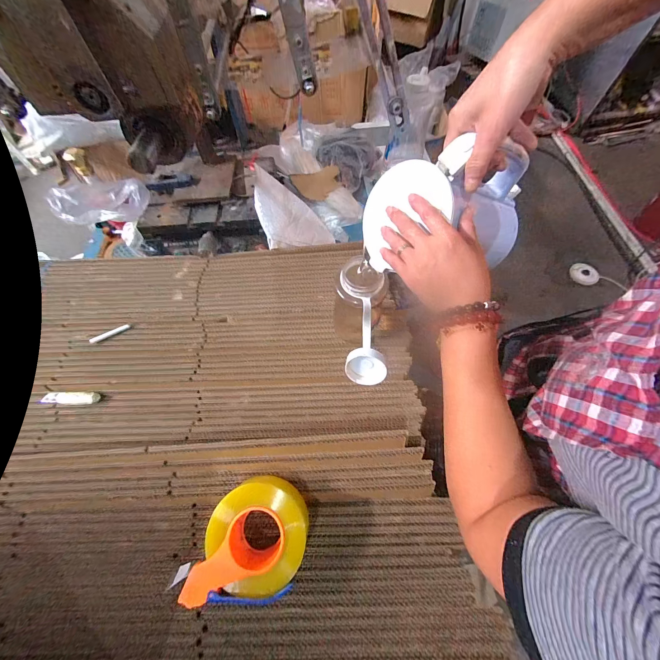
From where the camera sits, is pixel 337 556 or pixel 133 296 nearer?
pixel 337 556

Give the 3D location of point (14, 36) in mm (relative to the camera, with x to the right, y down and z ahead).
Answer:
(-338, -314, 307)

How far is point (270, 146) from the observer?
851mm

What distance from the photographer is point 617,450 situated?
0.545ft

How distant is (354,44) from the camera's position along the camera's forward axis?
20.09 inches

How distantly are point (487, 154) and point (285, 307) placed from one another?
1.462ft

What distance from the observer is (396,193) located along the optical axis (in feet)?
1.18

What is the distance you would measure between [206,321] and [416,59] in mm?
1661

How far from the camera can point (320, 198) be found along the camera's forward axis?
88.9 centimetres

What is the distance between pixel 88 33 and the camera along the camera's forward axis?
31.5cm

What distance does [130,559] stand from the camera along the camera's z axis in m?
0.45

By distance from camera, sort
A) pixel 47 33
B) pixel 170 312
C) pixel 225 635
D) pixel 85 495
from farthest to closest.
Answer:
1. pixel 170 312
2. pixel 85 495
3. pixel 225 635
4. pixel 47 33

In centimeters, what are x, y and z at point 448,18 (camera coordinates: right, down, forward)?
(64.6, -169.6, 156.6)

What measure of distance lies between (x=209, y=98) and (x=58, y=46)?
0.16m

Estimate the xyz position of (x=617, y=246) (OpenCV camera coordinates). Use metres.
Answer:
(1.635, -0.474, 1.634)

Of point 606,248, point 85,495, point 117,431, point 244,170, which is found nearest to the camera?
point 85,495

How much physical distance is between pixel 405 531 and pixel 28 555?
602 millimetres

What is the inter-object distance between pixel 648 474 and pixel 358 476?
1.220 feet

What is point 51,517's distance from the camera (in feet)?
1.56

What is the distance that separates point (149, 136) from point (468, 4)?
2358 millimetres

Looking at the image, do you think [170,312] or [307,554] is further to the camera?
[170,312]

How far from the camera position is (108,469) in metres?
0.48

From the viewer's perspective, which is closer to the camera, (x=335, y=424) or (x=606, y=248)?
(x=335, y=424)
